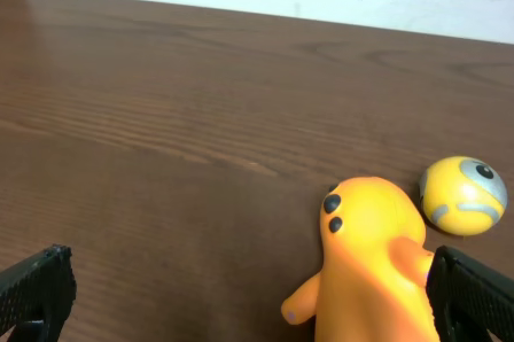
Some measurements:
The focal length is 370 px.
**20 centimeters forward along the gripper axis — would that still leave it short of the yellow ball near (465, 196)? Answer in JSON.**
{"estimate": false}

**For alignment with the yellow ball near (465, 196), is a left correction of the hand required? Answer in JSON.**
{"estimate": false}

